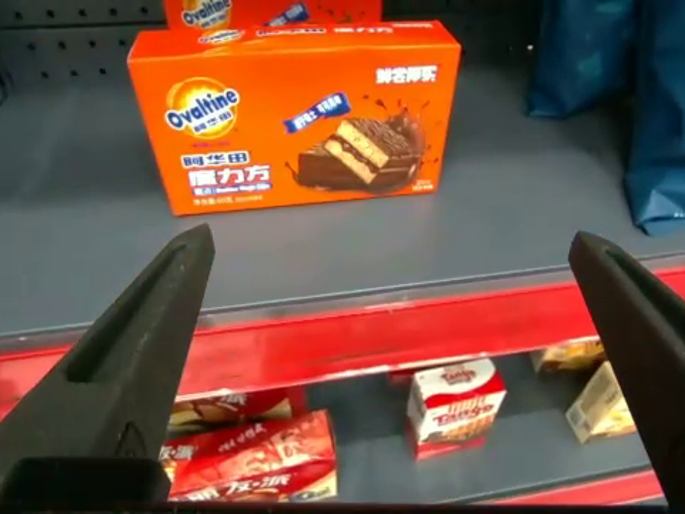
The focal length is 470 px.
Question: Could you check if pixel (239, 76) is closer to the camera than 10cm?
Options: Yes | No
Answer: No

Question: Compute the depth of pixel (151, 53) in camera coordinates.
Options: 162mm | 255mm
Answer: 255mm

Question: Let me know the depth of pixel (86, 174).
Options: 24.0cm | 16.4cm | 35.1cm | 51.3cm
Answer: 35.1cm

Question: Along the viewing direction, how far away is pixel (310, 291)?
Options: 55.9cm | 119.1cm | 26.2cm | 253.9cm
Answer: 26.2cm

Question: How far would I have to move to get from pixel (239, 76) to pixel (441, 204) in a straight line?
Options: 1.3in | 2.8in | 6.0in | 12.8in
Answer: 6.0in

